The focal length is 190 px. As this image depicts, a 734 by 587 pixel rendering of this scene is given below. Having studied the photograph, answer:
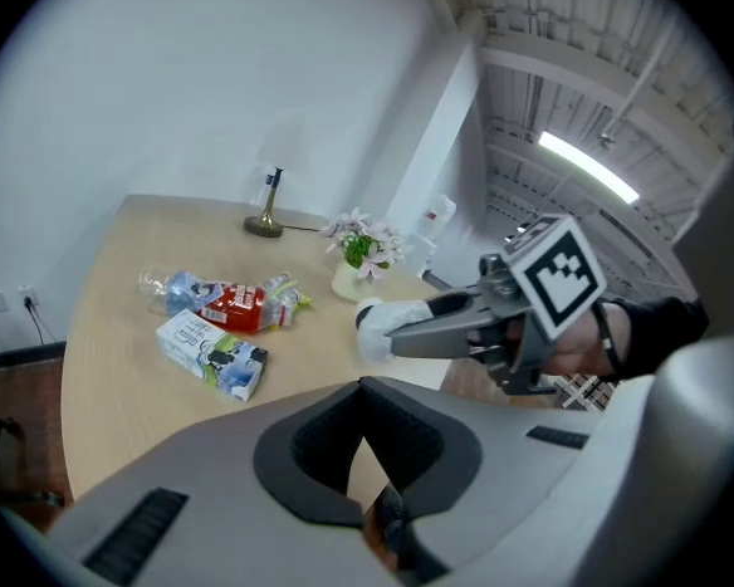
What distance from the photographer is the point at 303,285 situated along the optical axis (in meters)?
0.399

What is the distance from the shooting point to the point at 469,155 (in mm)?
2235

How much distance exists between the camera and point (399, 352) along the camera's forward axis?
15.6cm

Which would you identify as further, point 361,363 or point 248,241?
point 248,241

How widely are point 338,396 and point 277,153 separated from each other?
1.944 ft

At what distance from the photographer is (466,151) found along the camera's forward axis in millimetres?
2118

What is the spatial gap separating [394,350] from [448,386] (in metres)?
1.600

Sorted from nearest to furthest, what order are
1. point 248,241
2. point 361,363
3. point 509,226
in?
point 361,363 < point 248,241 < point 509,226

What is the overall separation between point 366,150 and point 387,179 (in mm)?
239

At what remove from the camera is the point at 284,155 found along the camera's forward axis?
426 mm

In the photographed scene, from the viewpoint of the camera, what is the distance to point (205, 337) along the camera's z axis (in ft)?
0.533

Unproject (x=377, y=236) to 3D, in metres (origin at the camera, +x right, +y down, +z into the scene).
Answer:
(0.021, -0.110, 0.359)

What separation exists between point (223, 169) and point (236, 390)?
0.856 metres

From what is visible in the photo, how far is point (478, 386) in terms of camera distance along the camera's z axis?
1.576 m

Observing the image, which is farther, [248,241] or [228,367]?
[248,241]

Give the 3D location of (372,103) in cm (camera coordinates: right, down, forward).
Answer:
(4.6, -111.3, 81.2)

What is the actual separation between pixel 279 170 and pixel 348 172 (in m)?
0.718

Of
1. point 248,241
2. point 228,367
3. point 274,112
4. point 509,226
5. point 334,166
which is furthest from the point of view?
point 509,226

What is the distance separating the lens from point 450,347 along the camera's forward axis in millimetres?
141

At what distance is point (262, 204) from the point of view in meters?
0.785

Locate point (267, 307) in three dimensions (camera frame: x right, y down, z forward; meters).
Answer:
(-0.131, 0.020, 0.232)

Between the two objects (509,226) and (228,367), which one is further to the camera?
(509,226)

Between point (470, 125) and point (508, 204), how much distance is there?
147.93 inches
